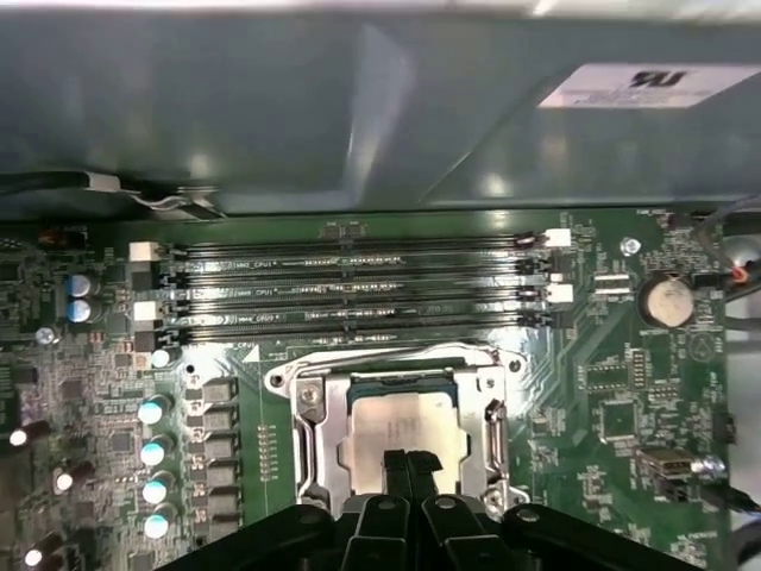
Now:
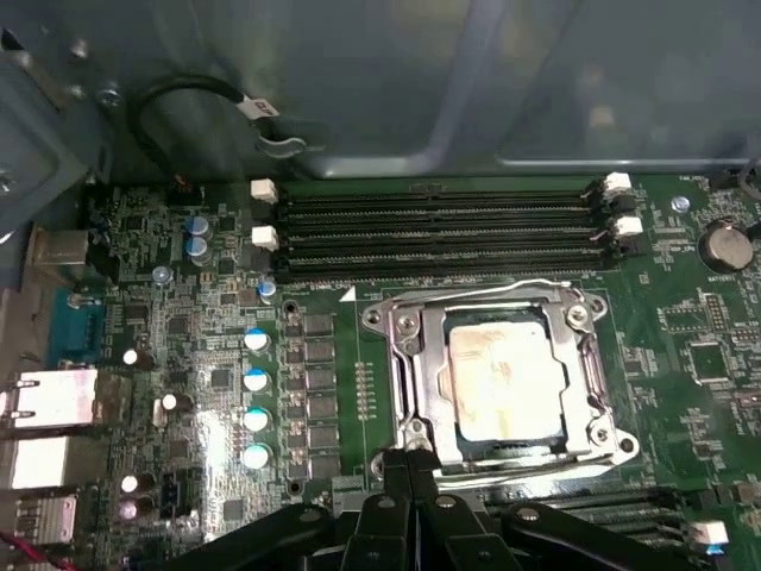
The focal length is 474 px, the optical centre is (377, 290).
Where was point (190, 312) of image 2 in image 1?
[84, 374]
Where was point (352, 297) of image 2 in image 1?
[255, 358]
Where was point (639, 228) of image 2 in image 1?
[568, 293]
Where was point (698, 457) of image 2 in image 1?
[587, 510]
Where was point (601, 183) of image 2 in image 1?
[539, 236]
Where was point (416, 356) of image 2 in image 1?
[318, 425]
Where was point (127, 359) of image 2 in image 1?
[17, 440]
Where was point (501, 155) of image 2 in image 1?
[430, 197]
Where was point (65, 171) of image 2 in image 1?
out of view
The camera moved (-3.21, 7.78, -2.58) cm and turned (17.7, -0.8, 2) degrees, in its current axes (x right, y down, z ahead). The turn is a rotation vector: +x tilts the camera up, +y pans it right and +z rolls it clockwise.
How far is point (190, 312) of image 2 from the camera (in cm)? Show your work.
Same point in image 1: (84, 374)
Lens distortion: small
Corrected for the turn = (84, 374) rotated by (-17.7, 0.8, -2) degrees = (66, 550)
Shift in y = 550 - 312 = 238 px
Pixels from centre = 550 - 290 = 260 px
Depth = (focal length * move down - pixels from centre * move ahead) / shift = (474 * 7.78 - 260 * (-2.58)) / 238 = (3687.72 - (-670.8)) / 238 = 4358.52 / 238 = 18.3 cm
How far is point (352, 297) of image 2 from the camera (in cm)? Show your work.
Same point in image 1: (255, 358)
Lens distortion: small
Corrected for the turn = (255, 358) rotated by (-17.7, 0.8, -2) degrees = (256, 524)
Shift in y = 524 - 297 = 227 px
Pixels from centre = 524 - 290 = 234 px
Depth = (focal length * move down - pixels from centre * move ahead) / shift = (474 * 7.78 - 234 * (-2.58)) / 227 = (3687.72 - (-603.72)) / 227 = 4291.44 / 227 = 18.9 cm
